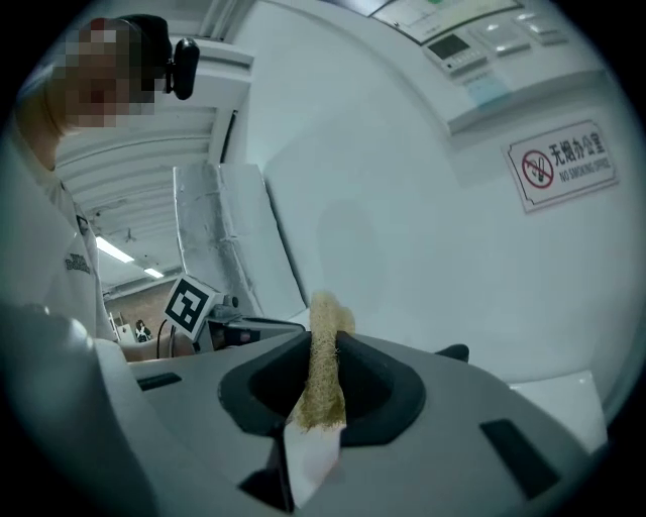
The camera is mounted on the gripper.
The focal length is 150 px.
The spot at x=251, y=329 vs the spot at x=272, y=243: is the first one nearer the camera? (Y/N)
Y
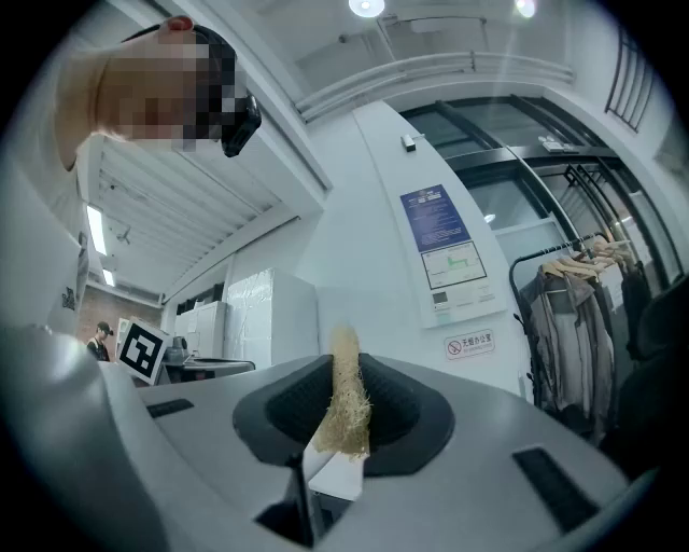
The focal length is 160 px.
The spot at x=226, y=171 vs the spot at x=441, y=346: is the first one nearer the camera? (Y/N)
N
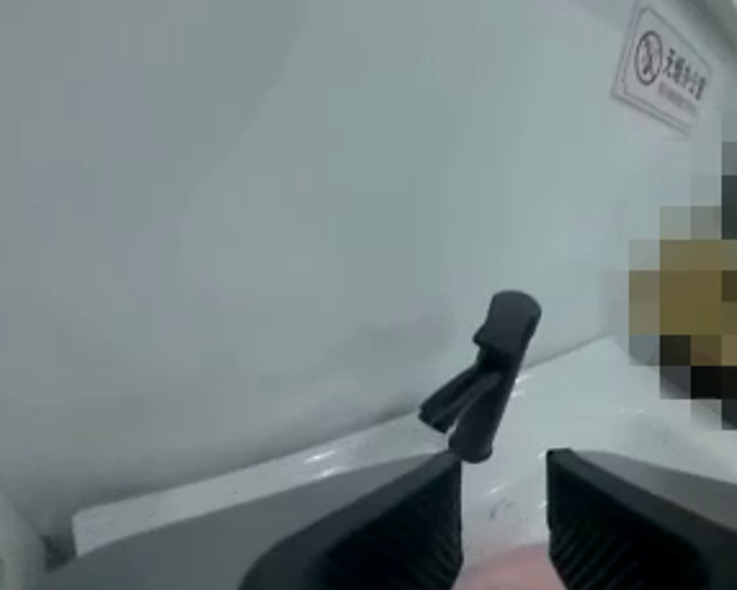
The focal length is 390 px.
The spot at x=395, y=112 vs the spot at x=202, y=444: is the first one nearer the camera? (Y/N)
Y
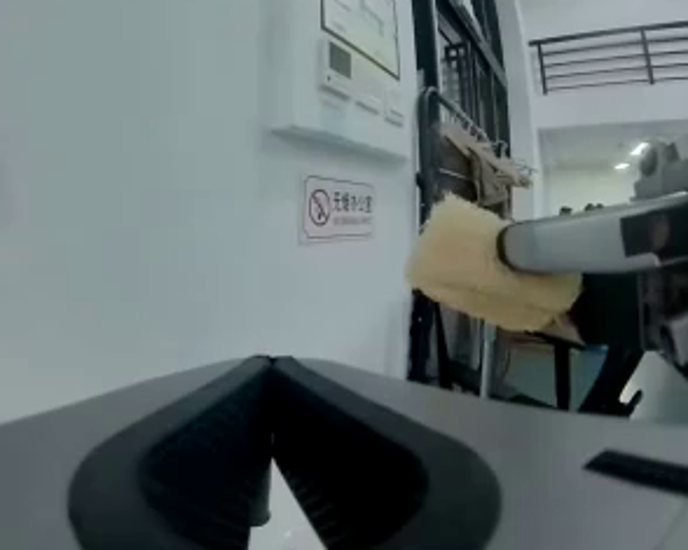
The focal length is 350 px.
The spot at x=352, y=157 vs the spot at x=450, y=143: is the first one nearer the camera? (Y/N)
Y
